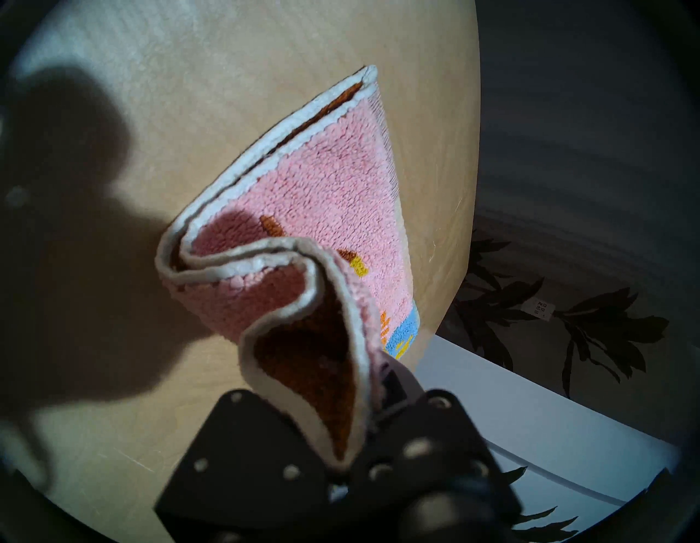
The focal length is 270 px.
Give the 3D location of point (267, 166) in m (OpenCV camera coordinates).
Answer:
(-0.034, -0.045, 0.112)

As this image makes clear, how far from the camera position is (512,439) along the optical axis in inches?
24.65

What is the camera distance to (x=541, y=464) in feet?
1.859

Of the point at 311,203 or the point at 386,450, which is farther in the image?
the point at 311,203

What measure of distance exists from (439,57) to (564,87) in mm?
707

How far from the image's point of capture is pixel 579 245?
947 millimetres

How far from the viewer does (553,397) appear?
650 mm

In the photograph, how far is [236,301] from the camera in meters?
0.089

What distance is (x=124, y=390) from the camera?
0.326 ft

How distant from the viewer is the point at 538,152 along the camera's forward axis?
0.776 m

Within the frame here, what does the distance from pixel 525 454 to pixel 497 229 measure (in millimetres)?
905

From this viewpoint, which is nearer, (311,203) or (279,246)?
(279,246)

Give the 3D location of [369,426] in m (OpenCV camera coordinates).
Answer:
(0.007, 0.044, 0.072)

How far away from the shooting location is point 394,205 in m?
0.223

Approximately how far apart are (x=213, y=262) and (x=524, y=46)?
910 mm

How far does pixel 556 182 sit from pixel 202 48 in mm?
1093

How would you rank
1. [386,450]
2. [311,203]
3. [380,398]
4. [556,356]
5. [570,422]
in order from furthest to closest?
[556,356] → [570,422] → [311,203] → [380,398] → [386,450]

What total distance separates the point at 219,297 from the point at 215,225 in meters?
0.033

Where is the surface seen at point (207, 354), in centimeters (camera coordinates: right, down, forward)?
(-7.1, 4.3, 13.1)

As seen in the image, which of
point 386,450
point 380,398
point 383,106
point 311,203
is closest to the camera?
point 386,450

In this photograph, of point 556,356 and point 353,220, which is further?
point 556,356

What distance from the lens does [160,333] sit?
4.20 inches

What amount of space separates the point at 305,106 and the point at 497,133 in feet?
3.133
